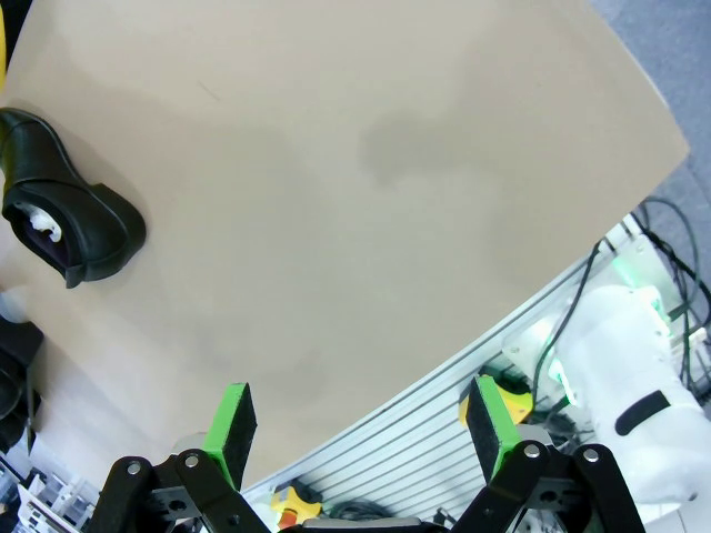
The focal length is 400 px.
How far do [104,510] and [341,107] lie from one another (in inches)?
11.17

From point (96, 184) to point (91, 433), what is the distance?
518 millimetres

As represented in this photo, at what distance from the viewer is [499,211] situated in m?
0.301

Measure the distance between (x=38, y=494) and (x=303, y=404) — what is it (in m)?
5.268

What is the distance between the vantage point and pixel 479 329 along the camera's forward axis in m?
0.354

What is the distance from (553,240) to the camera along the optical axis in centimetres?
30.3

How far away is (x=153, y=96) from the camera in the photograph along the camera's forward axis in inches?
11.78

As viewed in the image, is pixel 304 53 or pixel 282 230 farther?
pixel 282 230

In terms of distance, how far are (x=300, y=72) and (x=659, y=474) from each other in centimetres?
44.6

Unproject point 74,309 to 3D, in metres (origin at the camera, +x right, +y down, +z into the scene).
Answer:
(-0.367, 0.046, 0.444)

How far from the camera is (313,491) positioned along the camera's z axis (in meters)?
0.761

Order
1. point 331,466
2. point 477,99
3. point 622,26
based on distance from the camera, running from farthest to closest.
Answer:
point 622,26
point 331,466
point 477,99

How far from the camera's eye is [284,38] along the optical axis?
265 mm

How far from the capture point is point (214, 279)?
0.376 meters

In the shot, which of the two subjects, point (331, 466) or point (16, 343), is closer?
point (16, 343)

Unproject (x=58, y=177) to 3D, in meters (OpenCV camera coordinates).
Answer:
(-0.275, -0.091, 0.298)

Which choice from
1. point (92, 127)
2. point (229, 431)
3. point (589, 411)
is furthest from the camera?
point (589, 411)

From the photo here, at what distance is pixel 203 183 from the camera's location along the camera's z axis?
13.04 inches

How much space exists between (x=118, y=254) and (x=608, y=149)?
42.1 cm

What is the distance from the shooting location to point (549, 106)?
255 millimetres

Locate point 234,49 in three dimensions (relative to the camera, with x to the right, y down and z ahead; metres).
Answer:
(-0.093, -0.175, 0.273)

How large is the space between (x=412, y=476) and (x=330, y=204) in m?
0.581

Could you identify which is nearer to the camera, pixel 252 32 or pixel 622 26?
pixel 252 32
